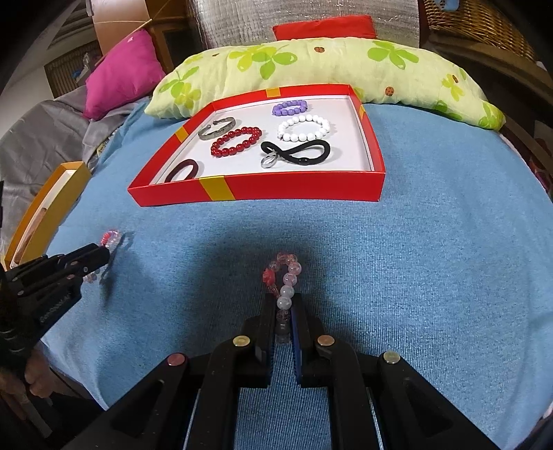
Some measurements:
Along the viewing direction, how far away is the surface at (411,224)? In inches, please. 5.6 in
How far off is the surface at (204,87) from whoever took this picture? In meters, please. 0.322 m
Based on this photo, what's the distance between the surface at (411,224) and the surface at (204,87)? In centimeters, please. 43.3 cm
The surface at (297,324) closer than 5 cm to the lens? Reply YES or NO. NO
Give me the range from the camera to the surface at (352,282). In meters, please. 0.126 m
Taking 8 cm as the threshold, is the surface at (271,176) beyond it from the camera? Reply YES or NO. YES
